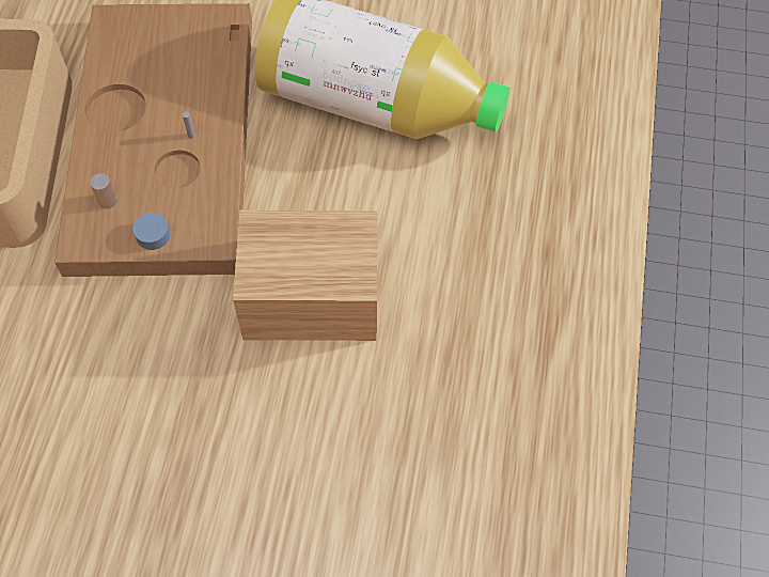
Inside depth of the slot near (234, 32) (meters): 0.005
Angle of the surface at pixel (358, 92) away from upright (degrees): 24
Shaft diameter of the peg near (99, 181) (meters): 0.012
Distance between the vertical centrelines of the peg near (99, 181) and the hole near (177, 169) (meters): 0.048
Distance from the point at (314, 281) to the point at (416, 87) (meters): 0.146
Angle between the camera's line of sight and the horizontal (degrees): 62
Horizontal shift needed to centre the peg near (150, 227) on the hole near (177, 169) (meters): 0.050
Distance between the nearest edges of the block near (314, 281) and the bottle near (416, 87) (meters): 0.077
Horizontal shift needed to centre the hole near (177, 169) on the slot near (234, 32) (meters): 0.117
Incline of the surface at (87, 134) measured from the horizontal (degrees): 0
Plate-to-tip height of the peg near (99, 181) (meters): 0.022
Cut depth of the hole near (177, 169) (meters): 0.004
